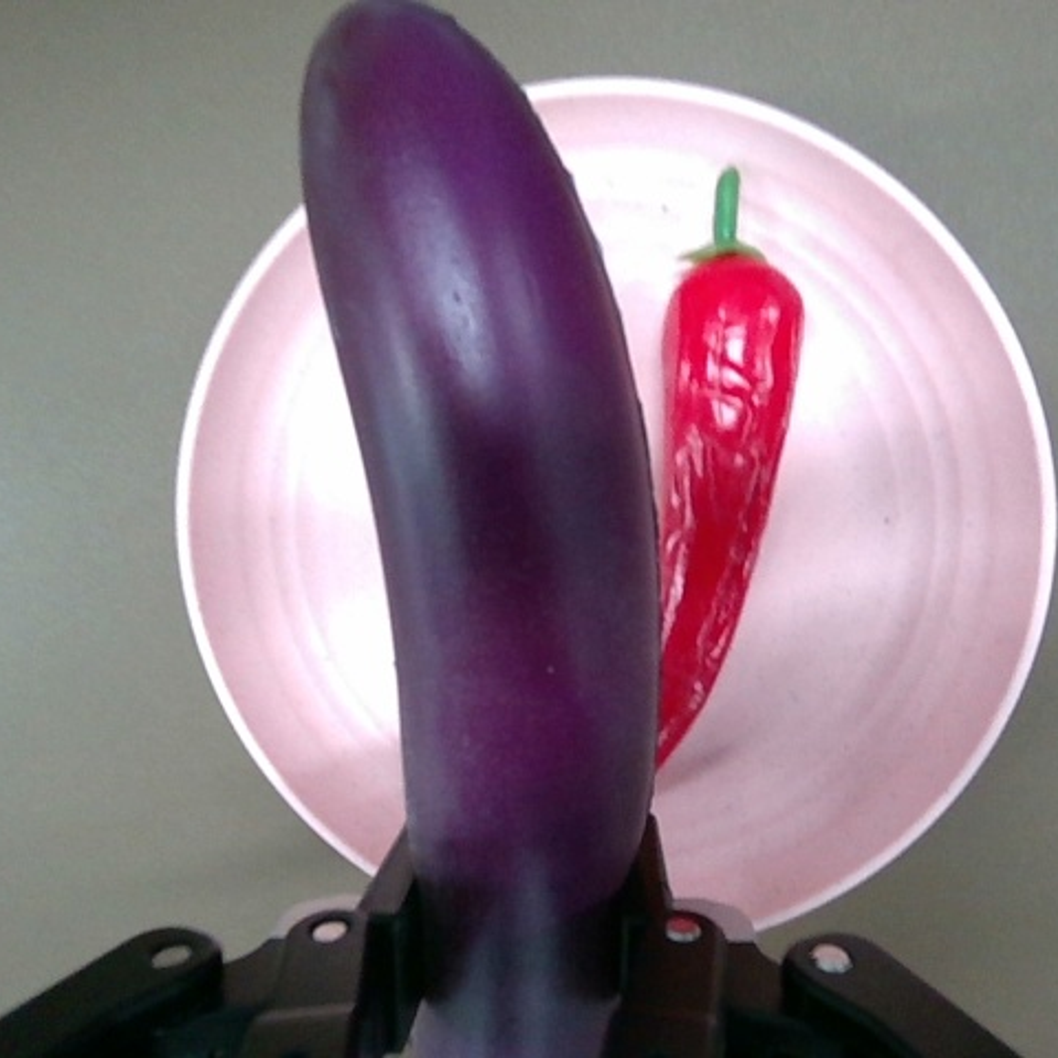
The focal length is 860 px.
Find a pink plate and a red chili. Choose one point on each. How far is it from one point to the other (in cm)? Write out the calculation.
Pink plate: at (907, 640), depth ≈ 20.5 cm
Red chili: at (719, 497), depth ≈ 18.4 cm
Difference across the image ≈ 5.9 cm
Depth difference = 20.5 − 18.4 = 2.1 cm
Total distance = √(difference across the image² + depth difference²) = √(5.9² + 2.1²) = 6.3 cm
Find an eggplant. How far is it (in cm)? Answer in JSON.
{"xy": [499, 552], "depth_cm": 10.6}
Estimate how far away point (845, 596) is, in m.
0.209
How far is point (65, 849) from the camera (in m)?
0.242
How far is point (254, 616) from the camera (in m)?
0.210
